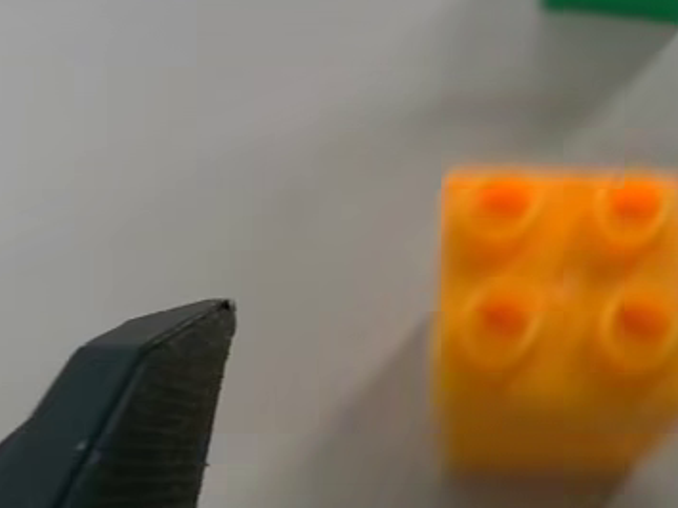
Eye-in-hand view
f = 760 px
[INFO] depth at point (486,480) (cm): 11.4
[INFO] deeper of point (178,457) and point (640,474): point (640,474)
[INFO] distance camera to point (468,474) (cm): 11.5
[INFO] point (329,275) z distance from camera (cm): 13.7
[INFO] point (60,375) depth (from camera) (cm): 7.3
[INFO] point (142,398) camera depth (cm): 7.3
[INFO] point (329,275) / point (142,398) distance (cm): 6.7
